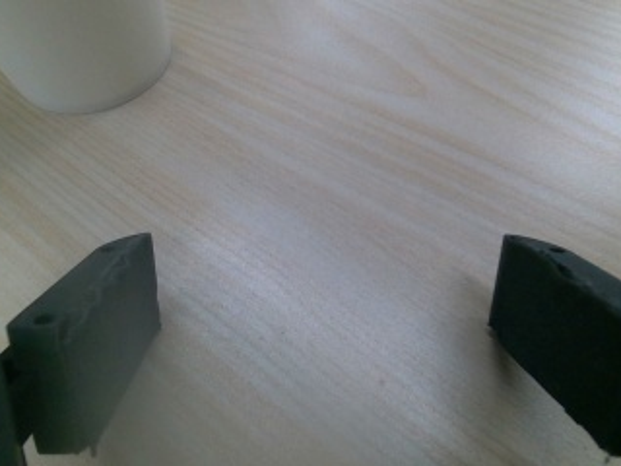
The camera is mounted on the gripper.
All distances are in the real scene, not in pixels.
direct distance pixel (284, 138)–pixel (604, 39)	0.13 meters
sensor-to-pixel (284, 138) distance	0.13 meters
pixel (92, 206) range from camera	0.12 meters
